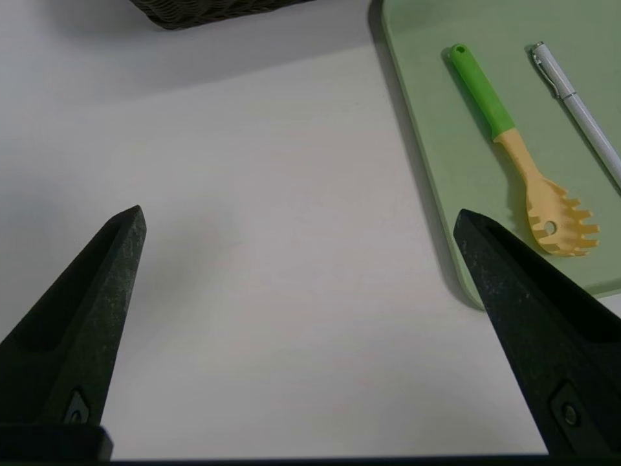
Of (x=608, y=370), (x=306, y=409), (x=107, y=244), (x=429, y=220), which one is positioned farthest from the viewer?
(x=429, y=220)

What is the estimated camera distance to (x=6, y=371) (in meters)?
0.06

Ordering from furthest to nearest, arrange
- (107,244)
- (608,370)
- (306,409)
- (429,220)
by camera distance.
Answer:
(429,220)
(306,409)
(107,244)
(608,370)

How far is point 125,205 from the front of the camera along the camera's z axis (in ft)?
0.98

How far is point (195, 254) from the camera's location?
0.970 ft

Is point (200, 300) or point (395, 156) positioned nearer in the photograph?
point (200, 300)

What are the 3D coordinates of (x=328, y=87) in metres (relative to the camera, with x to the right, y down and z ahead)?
(0.013, -0.112, 0.325)

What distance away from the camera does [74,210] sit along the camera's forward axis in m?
0.29

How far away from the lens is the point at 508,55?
0.34 meters

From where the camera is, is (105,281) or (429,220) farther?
(429,220)

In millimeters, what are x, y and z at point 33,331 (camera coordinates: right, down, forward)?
(-52, 18, 72)

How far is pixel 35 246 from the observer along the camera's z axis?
288 millimetres

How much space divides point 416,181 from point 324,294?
0.11 metres

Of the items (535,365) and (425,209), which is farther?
(425,209)

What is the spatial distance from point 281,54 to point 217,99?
6.2cm

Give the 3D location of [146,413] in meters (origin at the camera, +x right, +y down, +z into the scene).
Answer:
(-0.113, 0.124, 0.275)

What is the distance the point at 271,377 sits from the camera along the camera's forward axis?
0.936ft

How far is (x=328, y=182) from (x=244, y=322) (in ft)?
0.39

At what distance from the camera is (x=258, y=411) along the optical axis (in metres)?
0.28

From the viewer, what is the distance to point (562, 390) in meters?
0.08

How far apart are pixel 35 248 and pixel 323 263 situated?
21.2 cm

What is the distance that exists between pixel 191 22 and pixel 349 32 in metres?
0.12

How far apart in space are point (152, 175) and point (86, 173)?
51mm
